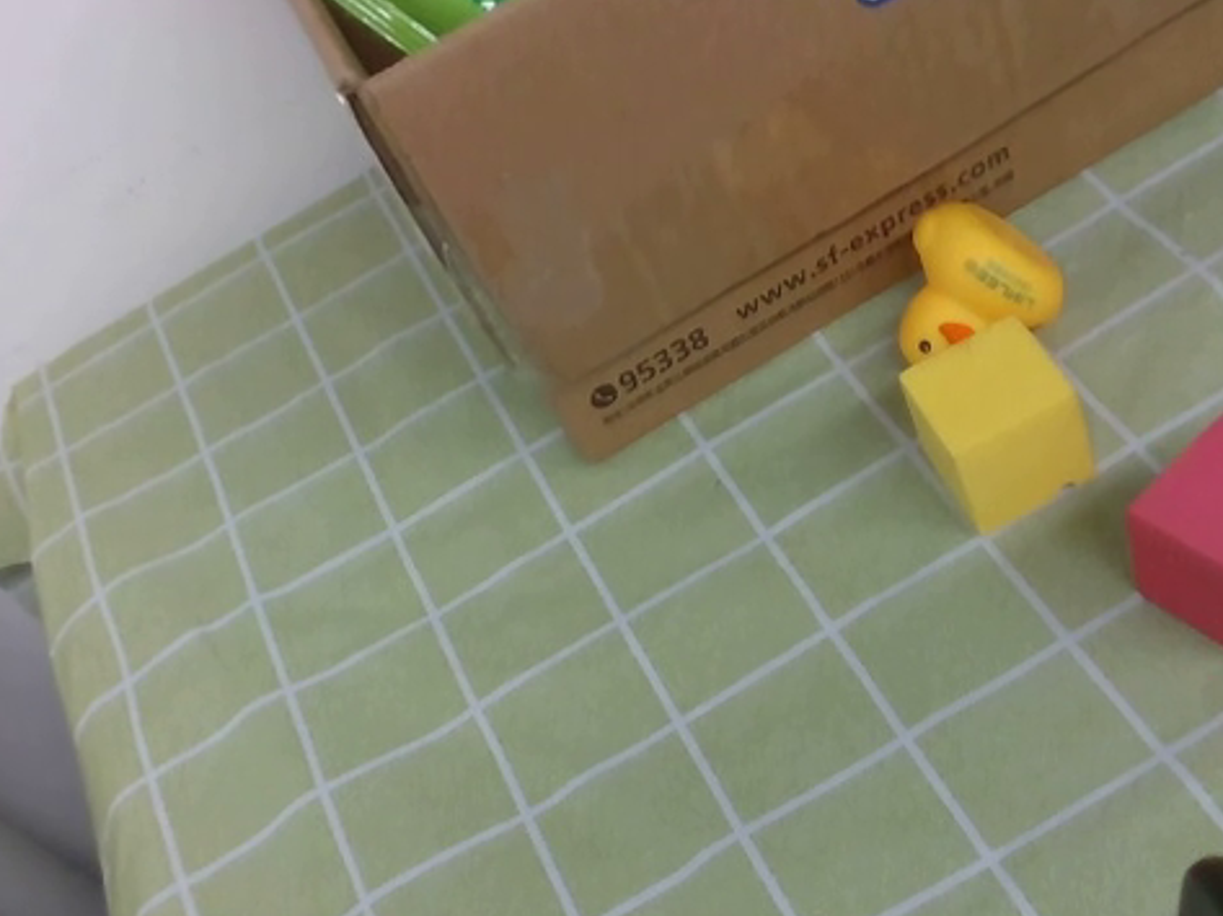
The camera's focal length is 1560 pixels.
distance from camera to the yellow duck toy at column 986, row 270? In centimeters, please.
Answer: 44.4 cm.
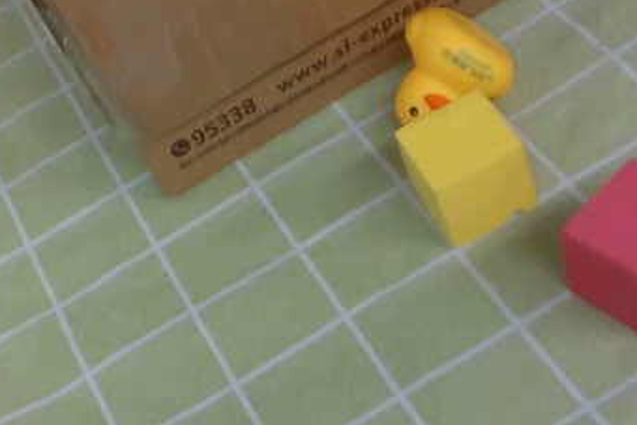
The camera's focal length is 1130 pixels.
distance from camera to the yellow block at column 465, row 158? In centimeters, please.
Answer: 41.6 cm.
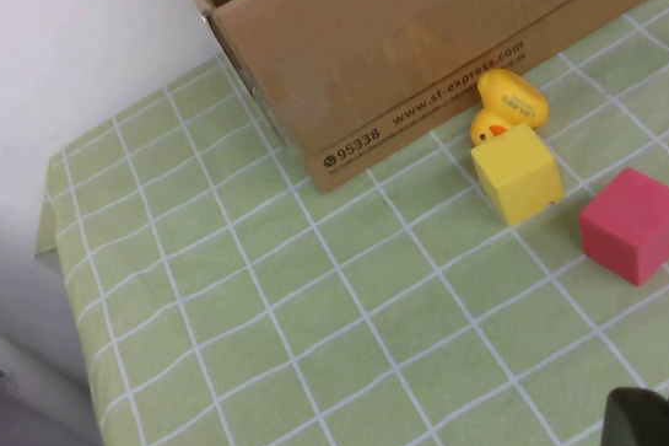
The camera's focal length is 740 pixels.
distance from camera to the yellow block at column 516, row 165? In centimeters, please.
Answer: 41.6 cm.
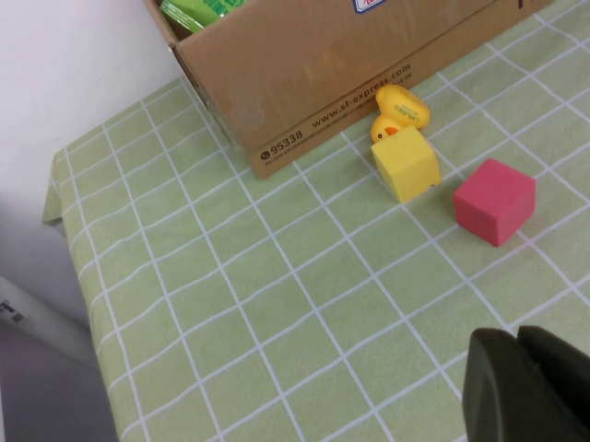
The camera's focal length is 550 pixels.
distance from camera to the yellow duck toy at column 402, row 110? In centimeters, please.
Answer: 44.0 cm.
